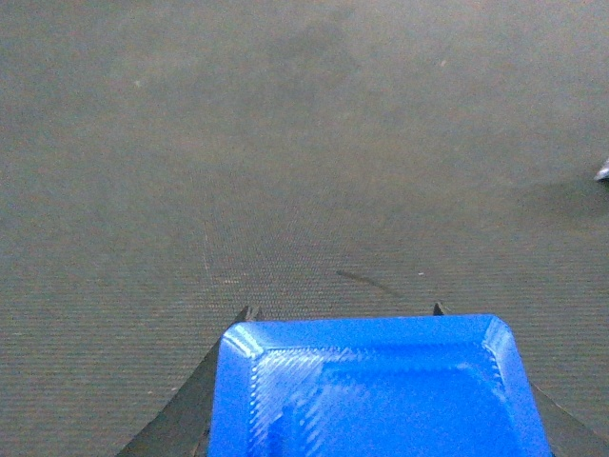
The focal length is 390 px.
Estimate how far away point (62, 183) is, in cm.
30.2
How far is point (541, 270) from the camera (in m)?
0.234
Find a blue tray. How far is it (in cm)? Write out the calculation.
Pixel: (402, 386)
Endpoints: (216, 386), (528, 386)
Size in the image = 528 − 216 = 312 px
Real size ≈ 5.0 cm
Distance from the camera = focal length × real size ÷ size in the image = 390 × 5.0 ÷ 312 = 6.2 cm
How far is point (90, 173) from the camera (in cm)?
30.8
